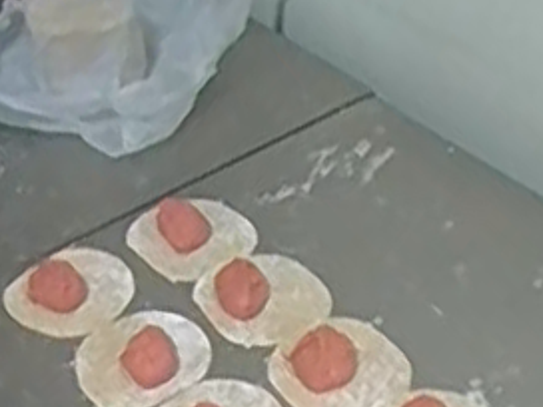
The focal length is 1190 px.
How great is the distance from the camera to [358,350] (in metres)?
0.720

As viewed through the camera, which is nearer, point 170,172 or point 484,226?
point 484,226

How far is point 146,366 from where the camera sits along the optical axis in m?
0.713

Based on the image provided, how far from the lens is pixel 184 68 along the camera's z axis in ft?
2.968

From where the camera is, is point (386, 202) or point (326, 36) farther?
point (326, 36)

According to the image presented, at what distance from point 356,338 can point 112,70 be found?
309mm

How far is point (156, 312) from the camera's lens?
752 millimetres

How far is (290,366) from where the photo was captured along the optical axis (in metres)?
0.716

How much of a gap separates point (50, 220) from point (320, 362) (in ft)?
0.783

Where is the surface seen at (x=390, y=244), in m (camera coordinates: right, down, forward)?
(0.078, 0.027, 0.795)

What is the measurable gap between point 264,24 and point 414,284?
0.341 meters

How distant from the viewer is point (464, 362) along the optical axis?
0.715 meters

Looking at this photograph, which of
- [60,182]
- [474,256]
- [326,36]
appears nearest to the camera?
[474,256]

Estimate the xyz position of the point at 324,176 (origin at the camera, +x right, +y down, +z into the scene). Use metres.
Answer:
(0.037, -0.019, 0.856)

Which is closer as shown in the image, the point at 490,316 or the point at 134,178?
the point at 490,316

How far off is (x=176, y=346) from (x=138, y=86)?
10.71 inches

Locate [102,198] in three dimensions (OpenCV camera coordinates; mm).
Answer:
(-122, -4, 859)

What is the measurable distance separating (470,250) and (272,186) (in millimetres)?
146

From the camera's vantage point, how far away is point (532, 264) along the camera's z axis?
2.535 ft

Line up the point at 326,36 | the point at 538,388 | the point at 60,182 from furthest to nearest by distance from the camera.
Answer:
the point at 326,36, the point at 60,182, the point at 538,388

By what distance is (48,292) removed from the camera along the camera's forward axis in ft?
2.498

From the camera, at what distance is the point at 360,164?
2.826ft

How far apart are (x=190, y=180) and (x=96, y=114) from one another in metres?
0.103
